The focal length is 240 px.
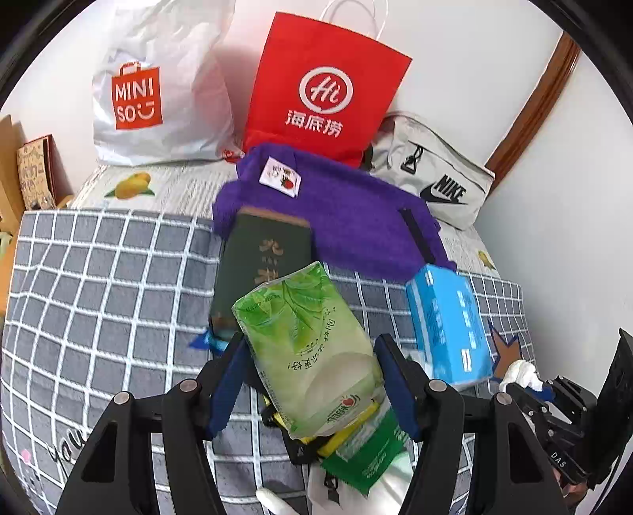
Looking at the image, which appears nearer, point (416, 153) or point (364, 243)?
point (364, 243)

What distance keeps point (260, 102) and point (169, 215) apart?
23.8cm

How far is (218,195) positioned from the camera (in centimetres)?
26.3

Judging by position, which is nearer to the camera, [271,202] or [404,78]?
[271,202]

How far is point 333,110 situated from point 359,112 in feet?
0.150

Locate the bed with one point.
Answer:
(99, 285)

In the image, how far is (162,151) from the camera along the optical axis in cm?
28.0

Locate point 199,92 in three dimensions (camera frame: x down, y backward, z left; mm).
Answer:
(-241, -227, 148)

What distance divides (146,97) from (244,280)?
0.926ft

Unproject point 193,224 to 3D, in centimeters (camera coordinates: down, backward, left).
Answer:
(-5.9, -25.5, 13.8)

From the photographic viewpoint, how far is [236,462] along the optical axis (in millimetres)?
150

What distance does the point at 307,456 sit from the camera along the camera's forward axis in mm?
163

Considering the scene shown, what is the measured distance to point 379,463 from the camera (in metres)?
0.147

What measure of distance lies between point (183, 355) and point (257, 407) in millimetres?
81

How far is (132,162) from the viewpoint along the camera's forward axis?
0.284 metres

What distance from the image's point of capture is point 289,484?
153 mm

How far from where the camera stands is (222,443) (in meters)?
0.156

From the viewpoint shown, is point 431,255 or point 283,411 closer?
point 283,411
